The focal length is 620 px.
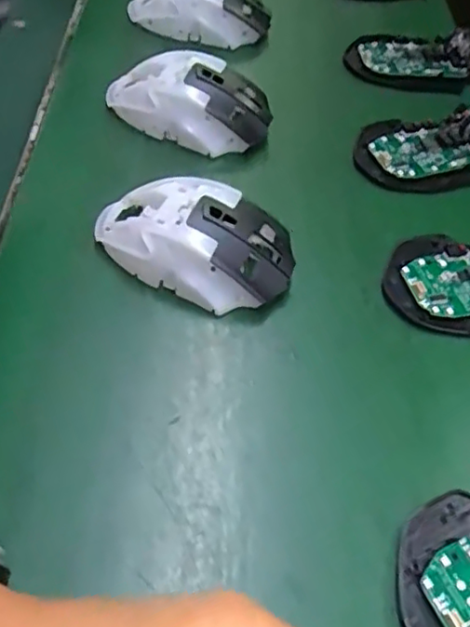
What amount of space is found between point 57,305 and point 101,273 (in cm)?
3.1

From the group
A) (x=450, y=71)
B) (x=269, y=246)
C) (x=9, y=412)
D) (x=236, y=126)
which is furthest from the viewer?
(x=450, y=71)

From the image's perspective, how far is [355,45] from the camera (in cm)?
50.4

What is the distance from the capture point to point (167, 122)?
1.306 feet

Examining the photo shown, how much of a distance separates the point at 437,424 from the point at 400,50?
0.33 metres

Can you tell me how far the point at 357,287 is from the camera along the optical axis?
1.189ft

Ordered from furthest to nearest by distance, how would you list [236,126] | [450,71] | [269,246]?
[450,71], [236,126], [269,246]

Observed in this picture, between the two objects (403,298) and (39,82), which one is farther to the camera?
(39,82)

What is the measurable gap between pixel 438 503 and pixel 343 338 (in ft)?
0.31

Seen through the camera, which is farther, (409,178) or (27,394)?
(409,178)

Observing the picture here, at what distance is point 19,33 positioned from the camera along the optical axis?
0.45 m

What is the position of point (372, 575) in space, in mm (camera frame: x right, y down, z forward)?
(58, 111, 267)

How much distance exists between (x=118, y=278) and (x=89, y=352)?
48 mm

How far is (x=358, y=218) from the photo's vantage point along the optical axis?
15.63 inches

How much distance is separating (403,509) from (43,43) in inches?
15.60

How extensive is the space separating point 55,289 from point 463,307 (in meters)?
0.23

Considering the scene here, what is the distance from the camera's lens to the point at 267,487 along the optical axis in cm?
28.3

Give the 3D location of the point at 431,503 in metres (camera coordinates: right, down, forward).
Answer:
(0.091, 0.088, 0.290)

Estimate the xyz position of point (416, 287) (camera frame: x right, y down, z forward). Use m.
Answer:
(0.105, -0.015, 0.358)

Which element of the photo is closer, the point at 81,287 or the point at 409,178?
the point at 81,287

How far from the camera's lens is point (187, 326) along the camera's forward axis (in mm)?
337

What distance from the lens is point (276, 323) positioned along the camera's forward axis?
340 mm

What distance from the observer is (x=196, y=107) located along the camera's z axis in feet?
1.31
